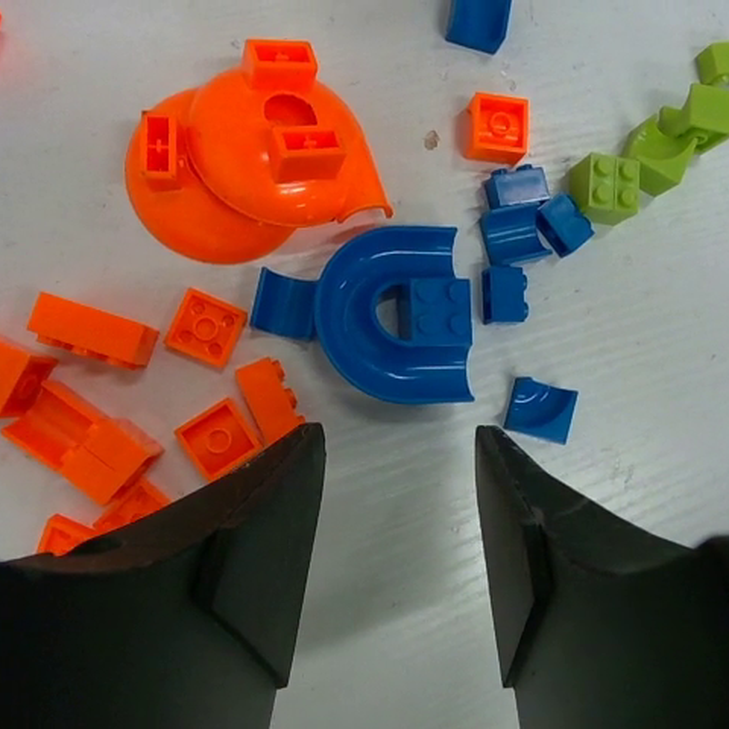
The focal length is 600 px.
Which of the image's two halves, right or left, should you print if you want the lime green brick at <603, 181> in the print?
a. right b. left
a.
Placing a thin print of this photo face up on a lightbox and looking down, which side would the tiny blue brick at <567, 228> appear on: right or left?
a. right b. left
a.
